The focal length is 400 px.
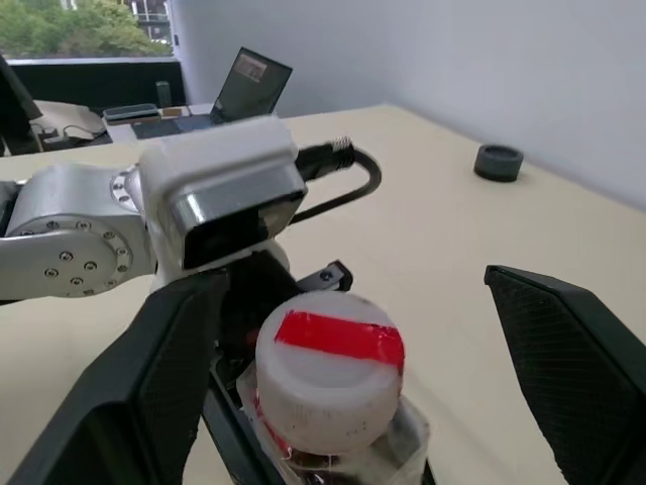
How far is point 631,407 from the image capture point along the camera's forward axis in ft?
0.191

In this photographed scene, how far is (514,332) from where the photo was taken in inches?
3.57

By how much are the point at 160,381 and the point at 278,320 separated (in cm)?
5.1

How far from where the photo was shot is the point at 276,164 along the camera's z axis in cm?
12.6

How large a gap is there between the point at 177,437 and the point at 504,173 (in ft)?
1.979

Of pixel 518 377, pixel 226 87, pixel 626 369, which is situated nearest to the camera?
pixel 626 369

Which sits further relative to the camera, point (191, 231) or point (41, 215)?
point (41, 215)

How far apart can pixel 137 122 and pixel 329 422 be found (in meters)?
1.204

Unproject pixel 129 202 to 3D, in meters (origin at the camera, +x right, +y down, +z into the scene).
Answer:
(-0.095, -0.021, 0.199)

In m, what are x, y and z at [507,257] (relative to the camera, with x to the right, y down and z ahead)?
(0.202, 0.014, 0.424)

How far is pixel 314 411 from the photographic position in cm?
9.5

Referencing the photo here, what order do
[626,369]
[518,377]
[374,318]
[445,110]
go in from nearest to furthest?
[626,369], [518,377], [374,318], [445,110]

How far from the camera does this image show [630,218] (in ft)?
1.701

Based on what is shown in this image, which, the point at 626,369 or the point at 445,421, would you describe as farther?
the point at 445,421

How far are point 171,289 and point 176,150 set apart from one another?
51mm

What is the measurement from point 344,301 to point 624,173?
611mm

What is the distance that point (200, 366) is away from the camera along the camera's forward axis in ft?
0.263

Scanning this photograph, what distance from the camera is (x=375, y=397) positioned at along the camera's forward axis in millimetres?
98

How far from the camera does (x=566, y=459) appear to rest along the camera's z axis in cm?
7.2

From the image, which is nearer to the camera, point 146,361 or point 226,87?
point 146,361

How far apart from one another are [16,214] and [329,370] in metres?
0.178

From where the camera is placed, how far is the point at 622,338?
66mm

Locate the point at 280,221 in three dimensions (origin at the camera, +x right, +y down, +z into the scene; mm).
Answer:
(-13, -8, 141)
